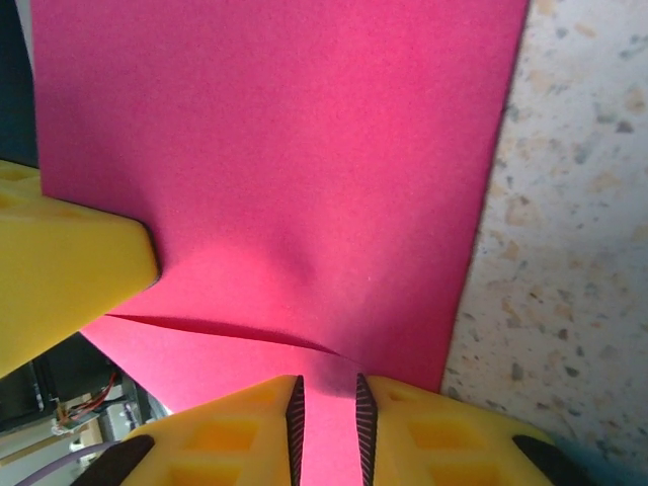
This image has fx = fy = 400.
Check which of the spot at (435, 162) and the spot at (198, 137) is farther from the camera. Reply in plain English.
The spot at (198, 137) is the farther one.
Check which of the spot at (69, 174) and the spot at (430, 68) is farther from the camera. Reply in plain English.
The spot at (69, 174) is the farther one.
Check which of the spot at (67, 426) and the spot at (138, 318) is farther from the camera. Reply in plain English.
The spot at (67, 426) is the farther one.
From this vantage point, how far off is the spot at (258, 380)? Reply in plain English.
Its depth is about 10.8 centimeters.
